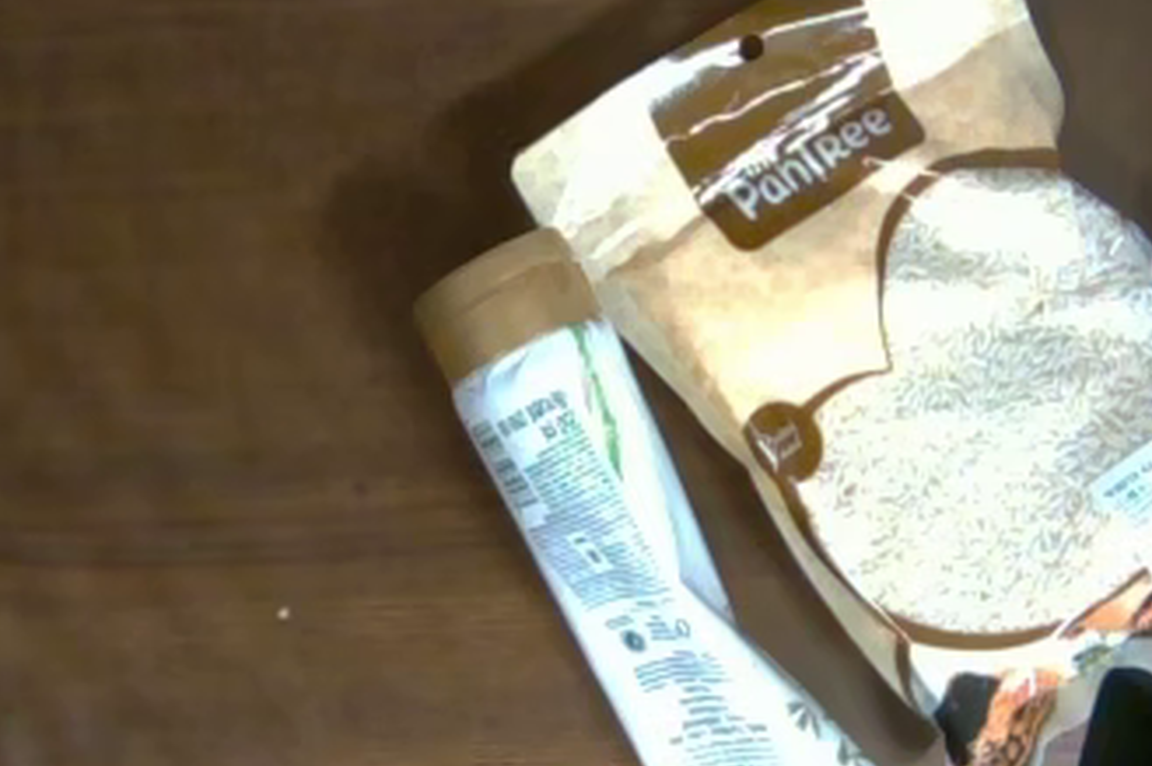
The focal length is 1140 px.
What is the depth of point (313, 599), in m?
0.34
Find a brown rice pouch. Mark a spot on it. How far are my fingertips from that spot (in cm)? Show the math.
Where the fingertips would meet: at (514, 742), depth ~ 9.5 cm
Brown rice pouch: at (919, 323), depth ~ 33.0 cm
Forward = object depth - fingertip depth = 33.0 - 9.5 = 23.5 cm
Right of the fingertips ~ 11.5 cm
Down from the fingertips ~ -3.9 cm
Total distance = sqrt(forward**2 + right**2 + down**2) = sqrt(23.5**2 + 11.5**2 + (-3.9)**2) = 26.5 cm
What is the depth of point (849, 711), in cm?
33.5
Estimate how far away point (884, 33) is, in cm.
33.4
